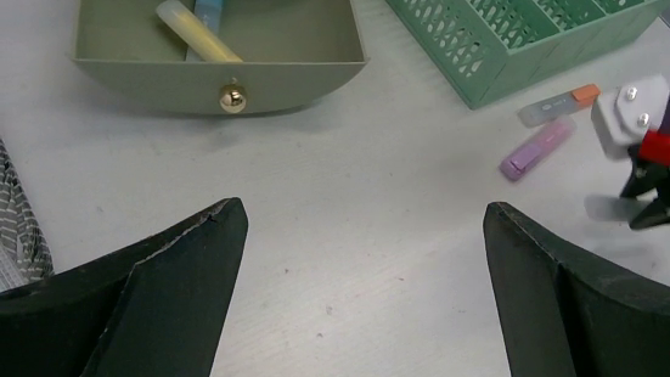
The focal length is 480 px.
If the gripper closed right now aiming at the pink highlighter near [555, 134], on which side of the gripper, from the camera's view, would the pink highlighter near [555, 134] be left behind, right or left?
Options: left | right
right
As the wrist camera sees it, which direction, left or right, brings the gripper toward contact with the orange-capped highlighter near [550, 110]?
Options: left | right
right
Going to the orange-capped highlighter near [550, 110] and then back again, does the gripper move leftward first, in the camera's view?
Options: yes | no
no
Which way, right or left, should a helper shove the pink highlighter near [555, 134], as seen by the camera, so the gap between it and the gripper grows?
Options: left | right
right
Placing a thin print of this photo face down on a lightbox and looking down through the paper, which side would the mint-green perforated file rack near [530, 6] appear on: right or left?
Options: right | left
left
